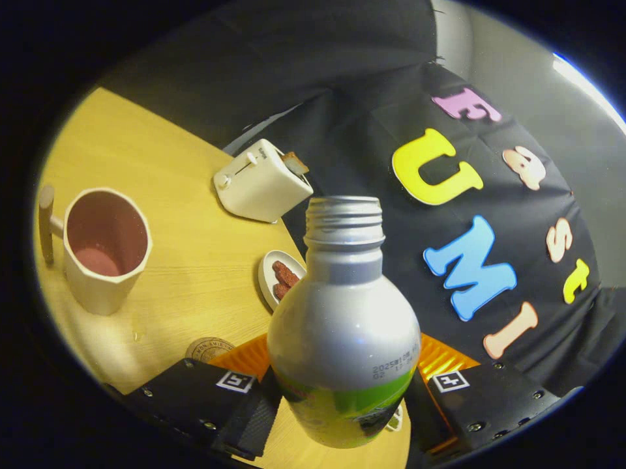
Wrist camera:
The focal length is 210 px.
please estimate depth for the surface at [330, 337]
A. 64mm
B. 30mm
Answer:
A. 64mm
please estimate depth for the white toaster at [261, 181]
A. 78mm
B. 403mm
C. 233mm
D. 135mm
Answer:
B. 403mm
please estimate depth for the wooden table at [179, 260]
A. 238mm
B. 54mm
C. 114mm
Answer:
A. 238mm
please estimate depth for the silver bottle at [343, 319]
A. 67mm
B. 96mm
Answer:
A. 67mm
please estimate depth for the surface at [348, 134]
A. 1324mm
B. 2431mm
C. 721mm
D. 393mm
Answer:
C. 721mm
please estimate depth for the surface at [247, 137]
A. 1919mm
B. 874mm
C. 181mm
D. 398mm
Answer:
B. 874mm
